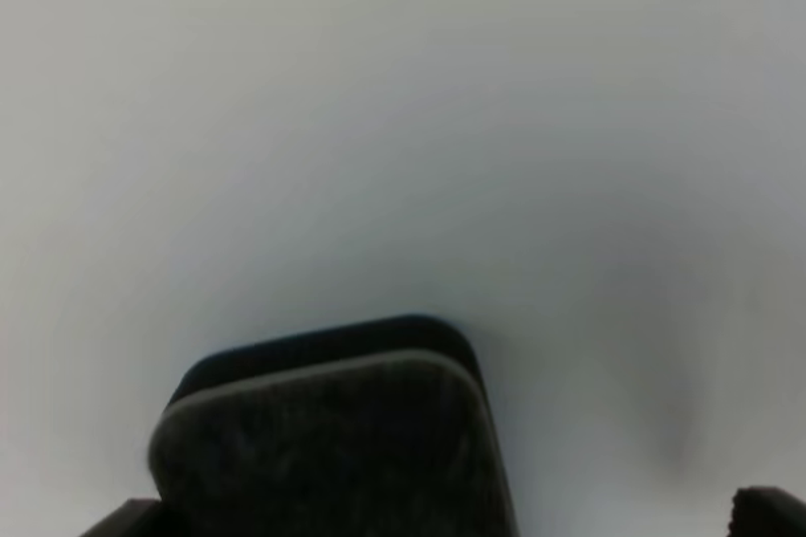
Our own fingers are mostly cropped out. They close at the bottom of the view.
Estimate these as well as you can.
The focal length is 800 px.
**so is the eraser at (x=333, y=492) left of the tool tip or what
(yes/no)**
yes

